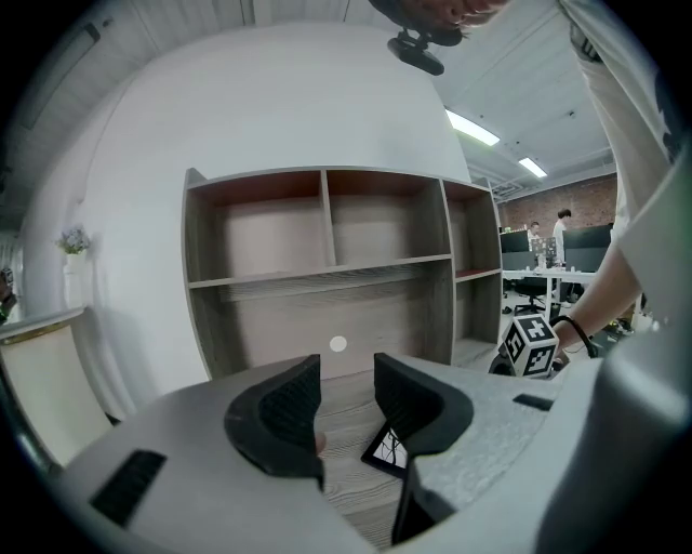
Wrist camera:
Q: Pixel (x=222, y=314) and pixel (x=465, y=271): which of them is farther from the lens?
A: The farther one is pixel (x=465, y=271).
Q: Pixel (x=233, y=321) and pixel (x=411, y=209): which of them is farther from the lens?
A: The farther one is pixel (x=411, y=209).
Q: Pixel (x=467, y=172) and pixel (x=371, y=271): which of them is farther from the lens?
A: The farther one is pixel (x=467, y=172).
